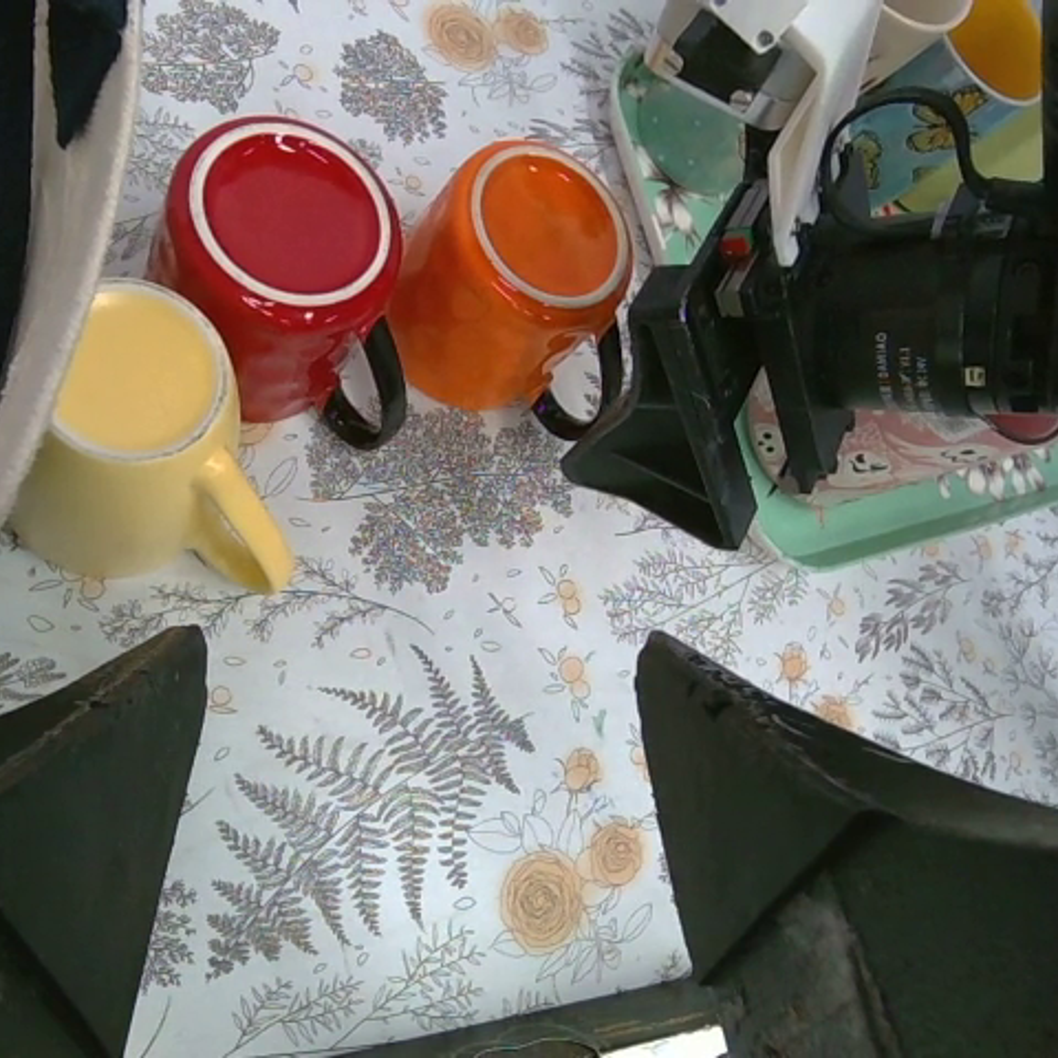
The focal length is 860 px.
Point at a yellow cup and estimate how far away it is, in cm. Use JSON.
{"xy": [137, 483], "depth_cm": 24.4}
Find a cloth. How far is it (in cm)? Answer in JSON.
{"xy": [419, 849], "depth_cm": 34.4}
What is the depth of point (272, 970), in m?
0.313
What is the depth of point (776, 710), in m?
0.104
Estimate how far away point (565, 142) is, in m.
0.462
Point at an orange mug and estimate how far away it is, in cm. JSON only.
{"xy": [519, 258], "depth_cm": 32.4}
